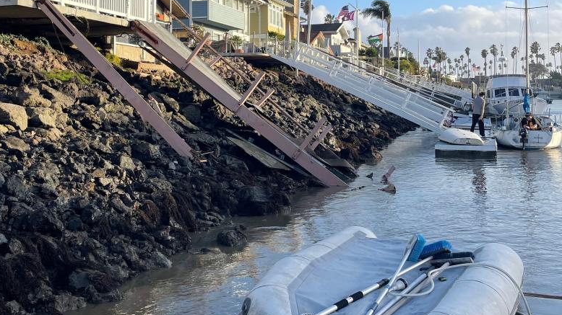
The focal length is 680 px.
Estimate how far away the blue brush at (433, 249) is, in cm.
700.8
